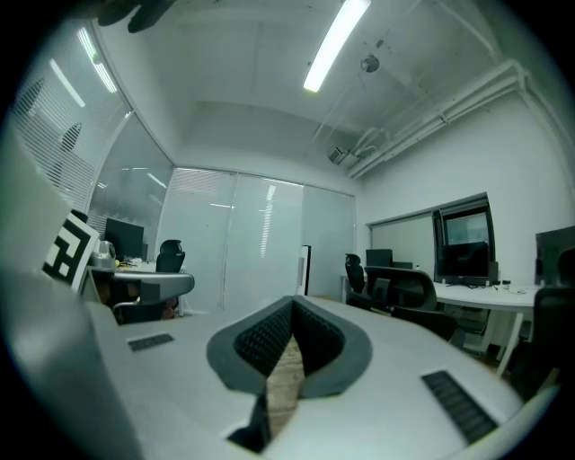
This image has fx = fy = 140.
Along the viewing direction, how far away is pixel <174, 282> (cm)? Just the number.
12.5
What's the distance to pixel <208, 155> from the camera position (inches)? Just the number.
82.9
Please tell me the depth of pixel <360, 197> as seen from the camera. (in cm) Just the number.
286.2
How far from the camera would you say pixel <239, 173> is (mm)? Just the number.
2219
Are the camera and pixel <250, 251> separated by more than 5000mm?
no
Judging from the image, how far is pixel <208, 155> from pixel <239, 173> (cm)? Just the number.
72.4
